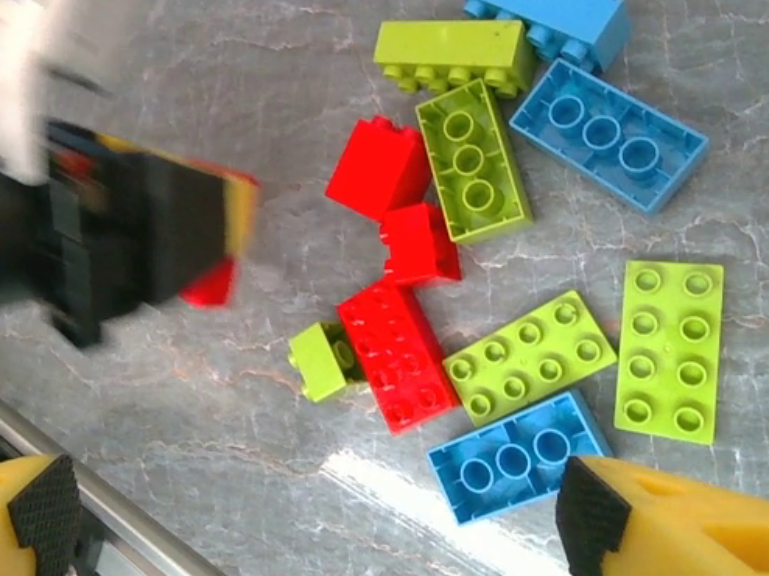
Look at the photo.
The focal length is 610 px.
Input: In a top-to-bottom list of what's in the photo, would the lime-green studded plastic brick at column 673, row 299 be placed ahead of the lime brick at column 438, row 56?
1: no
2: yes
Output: 1
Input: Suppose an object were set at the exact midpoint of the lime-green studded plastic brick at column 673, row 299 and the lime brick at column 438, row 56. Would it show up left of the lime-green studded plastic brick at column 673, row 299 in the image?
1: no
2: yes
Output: 2
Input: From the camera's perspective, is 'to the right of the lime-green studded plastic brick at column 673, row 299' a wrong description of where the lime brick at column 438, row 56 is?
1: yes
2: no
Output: 1
